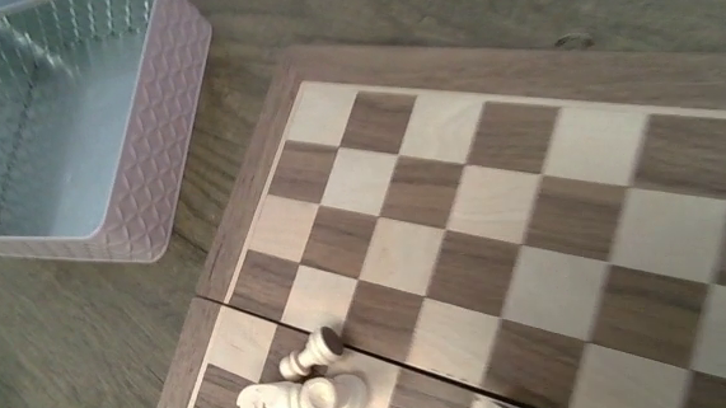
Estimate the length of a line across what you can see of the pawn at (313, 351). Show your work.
Real size ≈ 3.0 cm
Edge pixels: (280, 372), (340, 336)
Size in the image = sqrt((340 - 280)^2 + (372 - 336)^2) = 70 px
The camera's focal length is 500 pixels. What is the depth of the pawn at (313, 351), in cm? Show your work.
Depth = focal length * real size / size in the image = 500 * 3.0 / 70 = 21.4 cm
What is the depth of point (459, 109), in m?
0.217
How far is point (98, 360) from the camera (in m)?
0.308
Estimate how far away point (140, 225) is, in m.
0.280
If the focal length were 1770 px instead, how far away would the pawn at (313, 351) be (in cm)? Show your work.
Depth = focal length * real size / size in the image = 1770 * 3.0 / 70 = 75.9 cm
